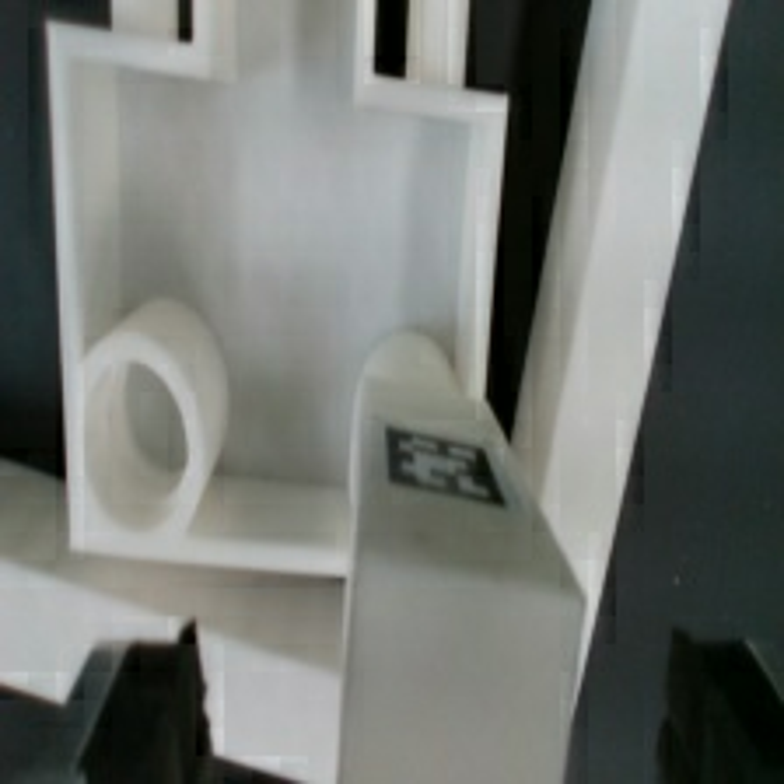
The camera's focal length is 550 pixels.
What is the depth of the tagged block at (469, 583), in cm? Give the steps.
Physical span ≈ 2.9 cm
Endpoints: (356, 577), (579, 590)
Span in pixels = √((579 - 356)² + (590 - 577)²) = 223 px
Depth = focal length · physical span / span in pixels = 550 · 2.9 / 223 = 7.2 cm
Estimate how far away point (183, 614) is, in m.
0.141
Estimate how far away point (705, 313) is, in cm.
16.9
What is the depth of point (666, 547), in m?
0.180
